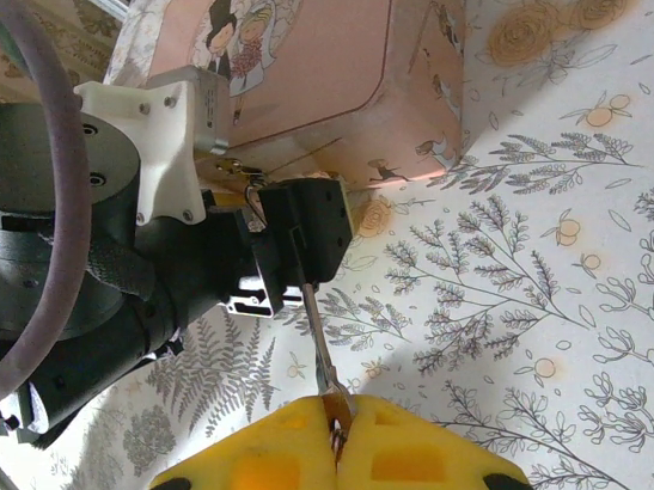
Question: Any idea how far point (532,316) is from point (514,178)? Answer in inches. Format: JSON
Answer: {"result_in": 3.0}

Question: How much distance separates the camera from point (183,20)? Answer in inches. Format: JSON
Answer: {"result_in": 14.8}

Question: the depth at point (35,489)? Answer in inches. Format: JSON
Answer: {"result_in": 19.1}

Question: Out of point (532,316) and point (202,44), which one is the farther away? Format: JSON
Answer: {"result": "point (202,44)"}

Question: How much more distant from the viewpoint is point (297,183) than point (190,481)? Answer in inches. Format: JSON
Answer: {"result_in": 7.0}

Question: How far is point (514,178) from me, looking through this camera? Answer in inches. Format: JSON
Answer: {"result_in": 10.1}

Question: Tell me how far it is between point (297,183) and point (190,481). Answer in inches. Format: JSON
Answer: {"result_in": 7.4}

